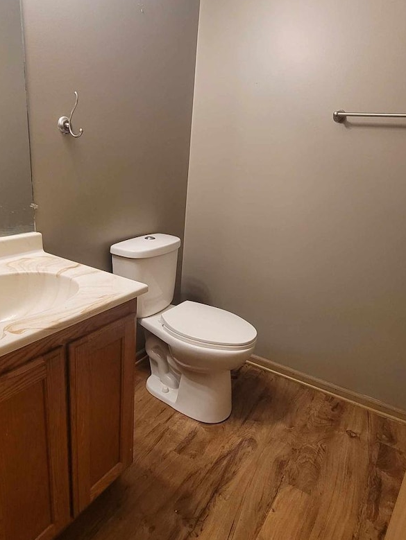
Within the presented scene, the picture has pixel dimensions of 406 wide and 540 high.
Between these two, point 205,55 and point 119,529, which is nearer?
point 119,529

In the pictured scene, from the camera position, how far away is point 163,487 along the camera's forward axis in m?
1.40

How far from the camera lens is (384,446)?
5.54 feet

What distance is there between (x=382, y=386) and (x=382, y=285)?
522 mm

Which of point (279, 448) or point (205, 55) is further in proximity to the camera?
point (205, 55)

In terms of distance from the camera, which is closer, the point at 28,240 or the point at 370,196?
the point at 28,240

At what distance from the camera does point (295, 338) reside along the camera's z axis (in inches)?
81.3

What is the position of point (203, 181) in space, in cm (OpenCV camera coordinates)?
(0, -52, 213)

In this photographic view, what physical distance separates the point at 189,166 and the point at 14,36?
1.14 m

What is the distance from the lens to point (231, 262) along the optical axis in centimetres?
217

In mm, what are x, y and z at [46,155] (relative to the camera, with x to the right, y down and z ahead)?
(-580, -424, 1336)

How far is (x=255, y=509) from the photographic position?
4.42 feet

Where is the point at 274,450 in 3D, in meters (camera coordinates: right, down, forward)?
(0.31, 0.78, 1.61)

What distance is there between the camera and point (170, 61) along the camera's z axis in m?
1.80

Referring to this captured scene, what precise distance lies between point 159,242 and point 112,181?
36 cm

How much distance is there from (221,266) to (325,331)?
686 millimetres

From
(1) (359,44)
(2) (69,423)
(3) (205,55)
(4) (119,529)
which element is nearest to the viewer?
(2) (69,423)

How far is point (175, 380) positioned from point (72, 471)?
0.87 meters

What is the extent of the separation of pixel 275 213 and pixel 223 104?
2.15 feet

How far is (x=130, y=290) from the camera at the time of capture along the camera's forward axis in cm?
107

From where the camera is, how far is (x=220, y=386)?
171 centimetres

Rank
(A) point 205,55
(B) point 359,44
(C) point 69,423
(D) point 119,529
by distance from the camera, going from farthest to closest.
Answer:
(A) point 205,55, (B) point 359,44, (D) point 119,529, (C) point 69,423

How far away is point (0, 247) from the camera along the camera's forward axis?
1.24m
